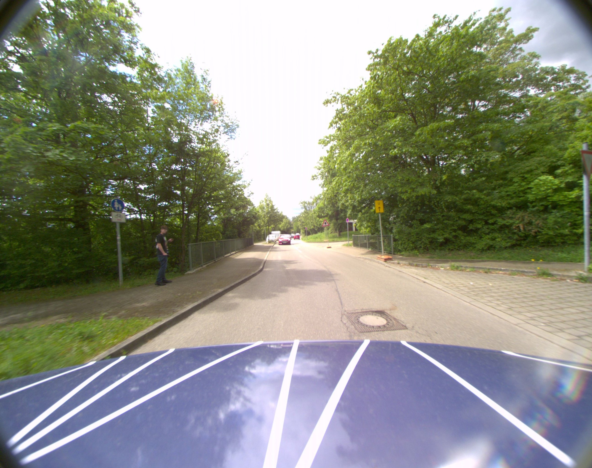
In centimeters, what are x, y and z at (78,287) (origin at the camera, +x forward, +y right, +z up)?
(703, -738, -173)

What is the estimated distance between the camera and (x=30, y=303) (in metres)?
5.88

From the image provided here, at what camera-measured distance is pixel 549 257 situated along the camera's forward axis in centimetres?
718

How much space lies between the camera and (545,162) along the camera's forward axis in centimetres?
814

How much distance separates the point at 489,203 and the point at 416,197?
2.76m

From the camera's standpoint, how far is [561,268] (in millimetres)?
6364

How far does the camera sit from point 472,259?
8422 millimetres

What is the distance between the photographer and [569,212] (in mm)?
7238

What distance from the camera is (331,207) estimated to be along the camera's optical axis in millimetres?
38065

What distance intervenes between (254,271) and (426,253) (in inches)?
334

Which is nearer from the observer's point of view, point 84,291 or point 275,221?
point 84,291

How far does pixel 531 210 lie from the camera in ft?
25.6

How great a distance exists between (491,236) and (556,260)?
2.11 meters

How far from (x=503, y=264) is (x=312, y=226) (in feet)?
162

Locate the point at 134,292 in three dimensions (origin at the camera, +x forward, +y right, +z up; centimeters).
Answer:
(639, -501, -174)

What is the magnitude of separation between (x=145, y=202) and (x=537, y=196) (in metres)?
16.8

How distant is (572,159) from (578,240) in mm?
2823

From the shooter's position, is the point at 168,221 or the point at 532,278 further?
the point at 168,221

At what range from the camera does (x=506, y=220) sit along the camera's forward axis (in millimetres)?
8284

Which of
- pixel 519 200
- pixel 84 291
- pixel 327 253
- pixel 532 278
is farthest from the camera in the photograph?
pixel 327 253

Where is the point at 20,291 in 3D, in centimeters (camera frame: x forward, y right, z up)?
(676, -899, -177)

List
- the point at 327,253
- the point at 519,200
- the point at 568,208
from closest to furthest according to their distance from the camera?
the point at 568,208 → the point at 519,200 → the point at 327,253

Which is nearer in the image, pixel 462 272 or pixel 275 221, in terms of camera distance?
pixel 462 272
